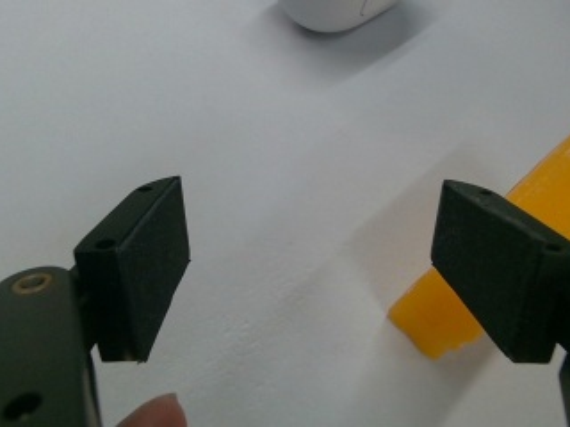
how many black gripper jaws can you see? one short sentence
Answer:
There are two black gripper jaws.
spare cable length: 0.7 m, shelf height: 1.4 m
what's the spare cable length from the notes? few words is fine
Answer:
0.7 m
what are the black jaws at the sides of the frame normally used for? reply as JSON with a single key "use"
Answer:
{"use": "gripping and holding objects"}
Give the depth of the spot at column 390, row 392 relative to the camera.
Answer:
16.1 cm
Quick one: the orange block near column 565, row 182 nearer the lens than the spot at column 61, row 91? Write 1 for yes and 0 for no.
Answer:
1
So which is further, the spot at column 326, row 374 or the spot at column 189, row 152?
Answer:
The spot at column 189, row 152
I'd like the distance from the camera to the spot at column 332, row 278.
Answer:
18.5 cm
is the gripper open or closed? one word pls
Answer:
Open
